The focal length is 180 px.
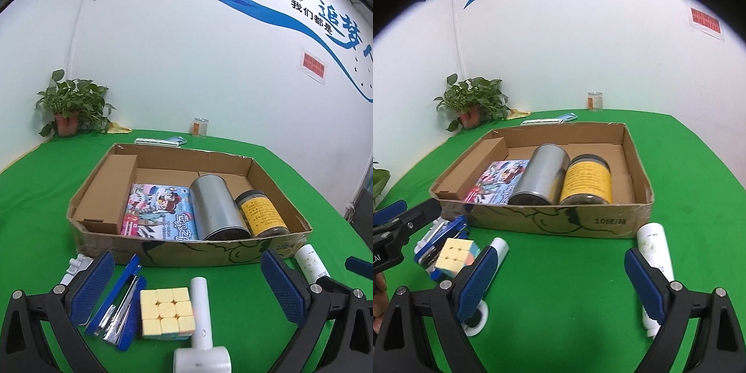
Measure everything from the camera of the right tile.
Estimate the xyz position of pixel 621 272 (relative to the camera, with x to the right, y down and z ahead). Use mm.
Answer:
(91, 125, 223)

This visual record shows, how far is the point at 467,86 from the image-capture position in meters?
0.83

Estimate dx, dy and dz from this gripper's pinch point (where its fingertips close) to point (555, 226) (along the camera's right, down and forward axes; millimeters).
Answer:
(-8, 17, 139)

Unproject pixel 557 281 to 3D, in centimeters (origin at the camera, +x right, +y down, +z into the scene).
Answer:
(-0.4, 13.5, 22.4)

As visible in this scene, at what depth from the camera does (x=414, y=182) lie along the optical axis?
549 millimetres

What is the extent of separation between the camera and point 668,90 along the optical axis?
2.632 feet

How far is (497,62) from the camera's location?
2.870ft

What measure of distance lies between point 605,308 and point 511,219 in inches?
7.73

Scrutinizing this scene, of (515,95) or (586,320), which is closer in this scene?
(586,320)

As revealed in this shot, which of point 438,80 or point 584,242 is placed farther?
point 438,80

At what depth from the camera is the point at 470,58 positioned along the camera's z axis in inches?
33.68

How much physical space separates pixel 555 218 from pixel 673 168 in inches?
14.49

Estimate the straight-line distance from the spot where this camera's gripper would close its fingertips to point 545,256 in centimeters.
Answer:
15.0

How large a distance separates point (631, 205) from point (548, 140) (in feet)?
1.36

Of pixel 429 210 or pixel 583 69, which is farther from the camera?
pixel 583 69

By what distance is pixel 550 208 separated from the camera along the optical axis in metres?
0.24

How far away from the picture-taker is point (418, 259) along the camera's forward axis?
209 millimetres

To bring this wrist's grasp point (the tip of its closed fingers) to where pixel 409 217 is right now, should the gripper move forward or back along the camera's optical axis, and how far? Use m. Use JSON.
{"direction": "back", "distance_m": 0.027}

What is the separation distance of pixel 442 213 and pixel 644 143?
2.029ft

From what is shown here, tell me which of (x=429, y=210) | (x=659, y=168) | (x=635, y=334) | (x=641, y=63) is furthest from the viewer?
(x=641, y=63)

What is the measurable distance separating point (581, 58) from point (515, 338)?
115.3 cm

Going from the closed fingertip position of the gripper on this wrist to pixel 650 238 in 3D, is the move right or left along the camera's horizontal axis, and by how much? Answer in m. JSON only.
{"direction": "right", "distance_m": 0.126}

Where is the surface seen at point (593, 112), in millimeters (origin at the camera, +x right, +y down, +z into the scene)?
(191, -417, 917)

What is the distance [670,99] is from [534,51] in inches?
34.40

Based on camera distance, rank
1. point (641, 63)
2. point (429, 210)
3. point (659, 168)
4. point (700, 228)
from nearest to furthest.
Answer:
point (429, 210)
point (700, 228)
point (659, 168)
point (641, 63)

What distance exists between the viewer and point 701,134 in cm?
89.8

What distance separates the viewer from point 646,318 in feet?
0.48
